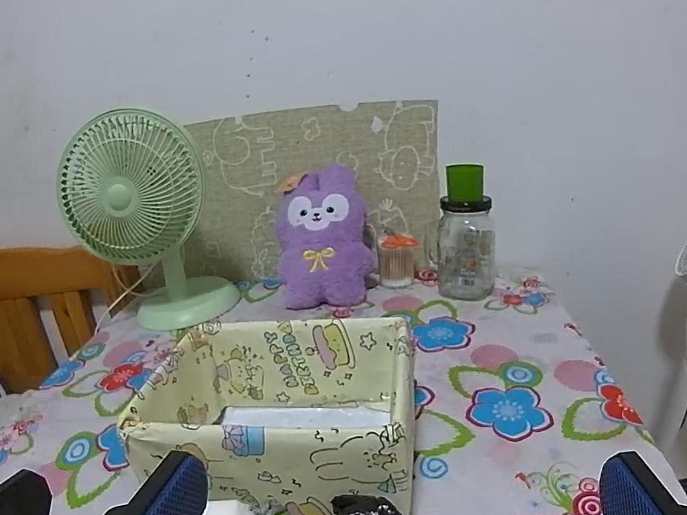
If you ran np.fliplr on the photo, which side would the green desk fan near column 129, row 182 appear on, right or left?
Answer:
right
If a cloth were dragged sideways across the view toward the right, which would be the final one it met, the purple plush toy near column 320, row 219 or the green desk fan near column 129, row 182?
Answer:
the purple plush toy
